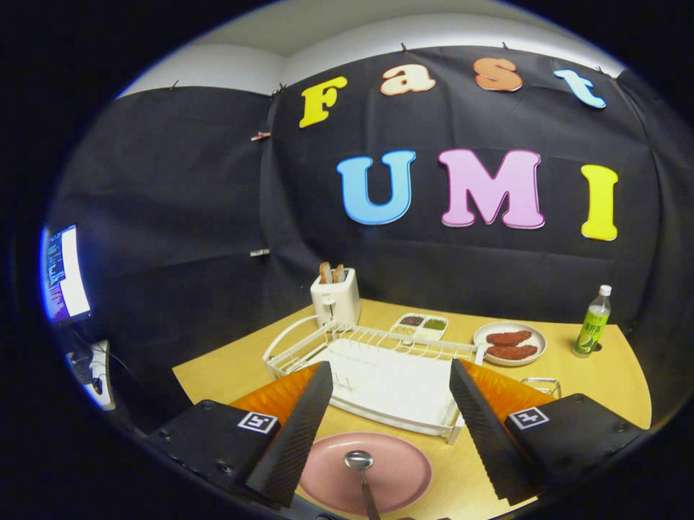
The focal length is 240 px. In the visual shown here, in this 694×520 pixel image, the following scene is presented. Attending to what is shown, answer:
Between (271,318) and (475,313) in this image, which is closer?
(475,313)

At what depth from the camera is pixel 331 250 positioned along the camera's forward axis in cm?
102.2

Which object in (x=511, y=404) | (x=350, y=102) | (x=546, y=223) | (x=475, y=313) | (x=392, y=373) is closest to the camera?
(x=511, y=404)

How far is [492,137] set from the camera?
0.577 metres

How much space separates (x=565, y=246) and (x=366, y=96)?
102.5 centimetres

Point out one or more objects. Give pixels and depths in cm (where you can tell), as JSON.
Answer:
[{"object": "wire basket", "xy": [542, 386]}, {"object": "white toaster", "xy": [336, 295], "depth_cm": 66.9}, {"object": "white wire dish rack", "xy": [387, 368]}, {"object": "metal spoon", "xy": [359, 463]}, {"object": "green bottle", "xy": [592, 323]}, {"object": "wooden table", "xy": [596, 390]}]

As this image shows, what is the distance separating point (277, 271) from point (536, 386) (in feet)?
3.809

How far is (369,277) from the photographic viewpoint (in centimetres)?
94.7

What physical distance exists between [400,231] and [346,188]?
0.300m

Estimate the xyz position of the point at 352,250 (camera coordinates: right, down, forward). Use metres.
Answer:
(0.021, -0.045, 0.961)

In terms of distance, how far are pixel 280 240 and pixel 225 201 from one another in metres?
0.358

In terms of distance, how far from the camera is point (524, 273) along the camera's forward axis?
0.614 m

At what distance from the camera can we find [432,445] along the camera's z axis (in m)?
0.236

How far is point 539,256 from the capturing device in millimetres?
575

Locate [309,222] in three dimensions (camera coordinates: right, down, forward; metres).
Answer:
(-0.176, -0.196, 1.058)

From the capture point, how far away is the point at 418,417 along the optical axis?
0.307m

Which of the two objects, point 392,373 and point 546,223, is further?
point 546,223

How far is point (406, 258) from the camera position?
2.751 feet
